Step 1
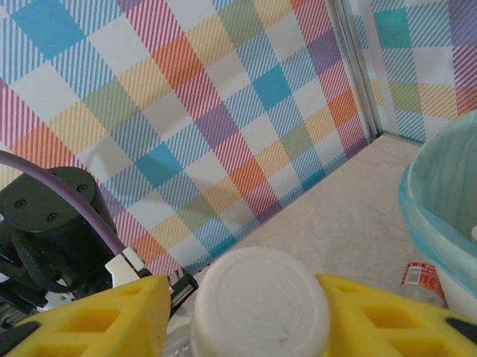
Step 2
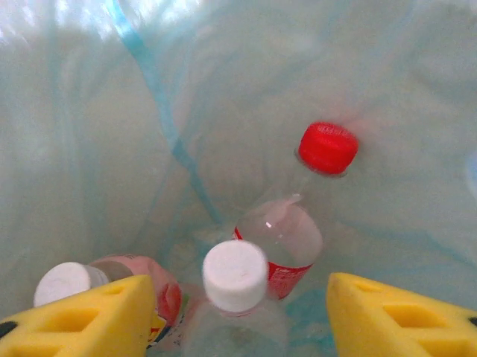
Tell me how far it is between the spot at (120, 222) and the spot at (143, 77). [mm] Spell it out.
one hundred fifteen millimetres
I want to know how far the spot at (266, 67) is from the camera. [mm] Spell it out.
one hundred forty-six millimetres
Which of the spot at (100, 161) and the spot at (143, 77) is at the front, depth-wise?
the spot at (143, 77)
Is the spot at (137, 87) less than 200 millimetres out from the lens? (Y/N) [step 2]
Y
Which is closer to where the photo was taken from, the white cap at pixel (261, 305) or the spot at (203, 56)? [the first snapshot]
the white cap at pixel (261, 305)
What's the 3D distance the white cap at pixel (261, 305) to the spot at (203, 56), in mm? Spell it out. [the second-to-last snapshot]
six hundred seventy-four millimetres
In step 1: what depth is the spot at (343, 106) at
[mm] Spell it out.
eight hundred fifty-nine millimetres
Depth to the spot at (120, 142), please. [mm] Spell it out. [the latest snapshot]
one hundred seventy-six millimetres
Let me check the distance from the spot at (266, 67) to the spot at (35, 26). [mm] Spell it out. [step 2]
one hundred three millimetres
